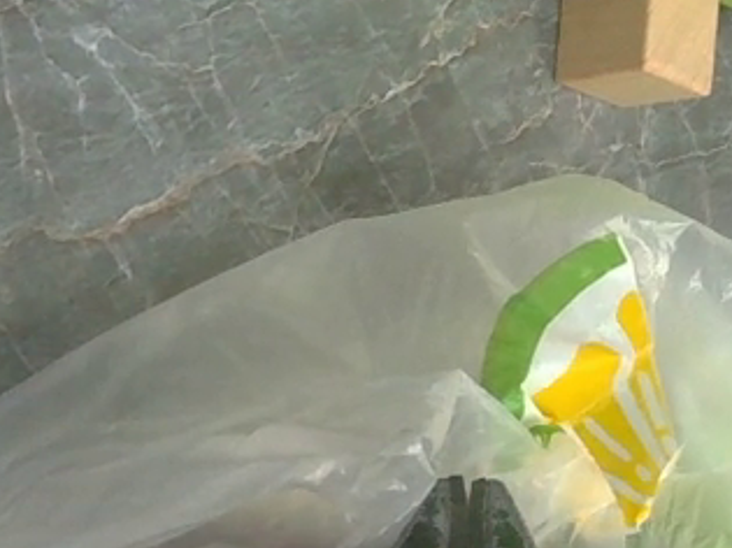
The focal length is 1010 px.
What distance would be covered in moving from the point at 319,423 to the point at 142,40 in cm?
8.1

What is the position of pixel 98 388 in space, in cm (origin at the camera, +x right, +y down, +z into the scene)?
(-4.8, 2.1, 18.7)

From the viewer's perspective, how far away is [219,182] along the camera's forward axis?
208 millimetres

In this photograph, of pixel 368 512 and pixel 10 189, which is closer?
pixel 368 512

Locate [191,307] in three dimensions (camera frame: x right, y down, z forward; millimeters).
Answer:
(-33, 7, 201)

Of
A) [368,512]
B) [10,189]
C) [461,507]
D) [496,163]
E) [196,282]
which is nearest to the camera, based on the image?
[461,507]

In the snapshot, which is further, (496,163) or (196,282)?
(496,163)

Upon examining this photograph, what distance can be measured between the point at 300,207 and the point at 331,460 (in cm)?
7.3

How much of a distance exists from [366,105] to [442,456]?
0.324ft

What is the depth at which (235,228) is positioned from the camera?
210mm

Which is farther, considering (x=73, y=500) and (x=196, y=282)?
(x=196, y=282)

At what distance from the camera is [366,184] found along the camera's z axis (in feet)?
0.755

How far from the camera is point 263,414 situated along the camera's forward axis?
17.9cm

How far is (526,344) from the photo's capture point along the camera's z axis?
170 mm

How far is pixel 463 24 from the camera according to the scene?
24.9 cm

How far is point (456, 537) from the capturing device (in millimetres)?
118

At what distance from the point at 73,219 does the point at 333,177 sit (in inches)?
2.31

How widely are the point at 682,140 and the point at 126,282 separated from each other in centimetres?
18.4

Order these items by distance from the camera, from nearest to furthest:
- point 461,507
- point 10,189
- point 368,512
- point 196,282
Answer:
point 461,507
point 368,512
point 10,189
point 196,282

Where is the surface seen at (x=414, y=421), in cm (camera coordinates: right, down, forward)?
(0.8, 2.4, 16.2)

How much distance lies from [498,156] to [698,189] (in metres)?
0.090

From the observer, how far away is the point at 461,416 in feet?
0.529

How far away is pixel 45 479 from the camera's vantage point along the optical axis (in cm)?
17.1
